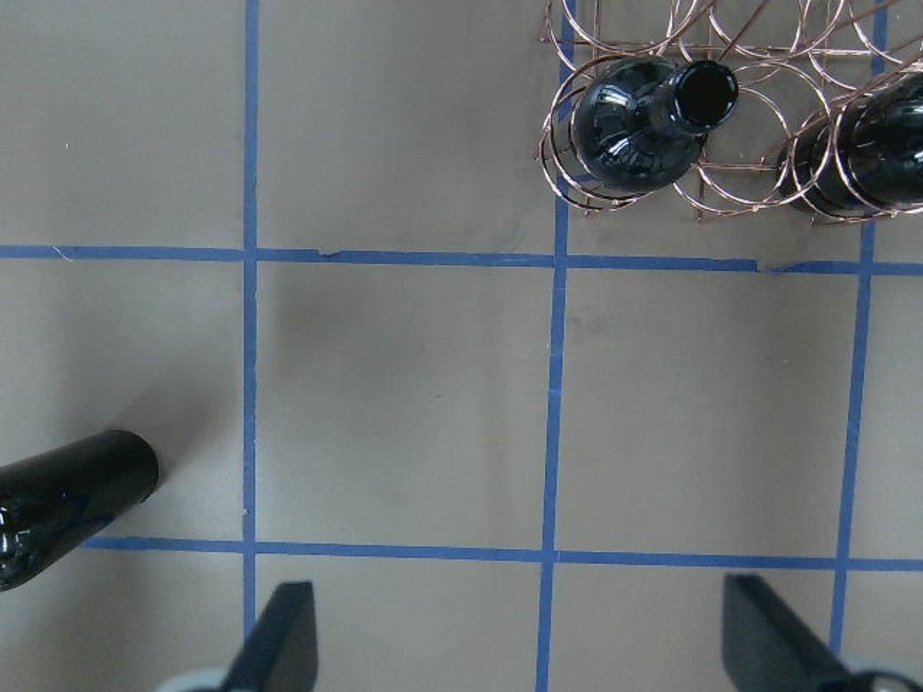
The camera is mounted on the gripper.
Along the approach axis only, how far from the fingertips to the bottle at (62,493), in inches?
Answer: 10.1 inches
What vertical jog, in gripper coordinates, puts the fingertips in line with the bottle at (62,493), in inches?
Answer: down 2.5 inches
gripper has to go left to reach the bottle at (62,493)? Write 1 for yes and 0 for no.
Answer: 1
